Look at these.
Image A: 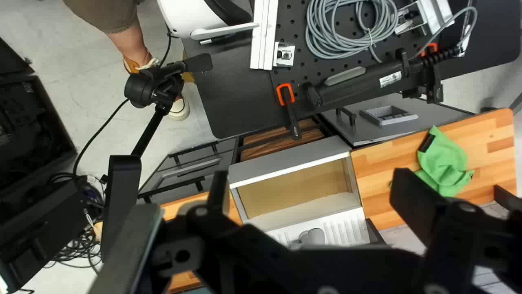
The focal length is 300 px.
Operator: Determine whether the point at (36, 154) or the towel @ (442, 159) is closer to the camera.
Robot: the towel @ (442, 159)
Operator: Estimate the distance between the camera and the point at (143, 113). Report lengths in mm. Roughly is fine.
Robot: about 1339 mm
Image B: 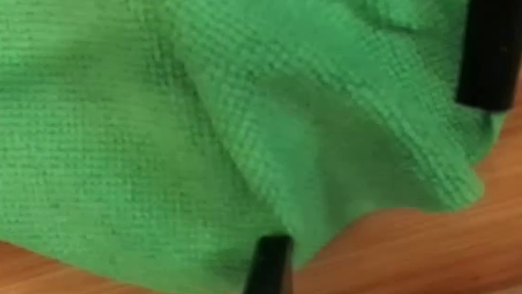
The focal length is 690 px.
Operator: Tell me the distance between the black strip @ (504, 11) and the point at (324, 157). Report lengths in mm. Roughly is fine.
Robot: about 55 mm
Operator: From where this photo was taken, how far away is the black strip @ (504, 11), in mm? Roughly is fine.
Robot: about 146 mm
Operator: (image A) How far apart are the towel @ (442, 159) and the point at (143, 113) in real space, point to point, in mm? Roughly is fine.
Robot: about 1161 mm
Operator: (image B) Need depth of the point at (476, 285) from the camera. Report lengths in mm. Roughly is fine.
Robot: about 197 mm
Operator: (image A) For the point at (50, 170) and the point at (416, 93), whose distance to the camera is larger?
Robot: the point at (50, 170)
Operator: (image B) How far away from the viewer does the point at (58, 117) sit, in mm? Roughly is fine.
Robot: about 178 mm
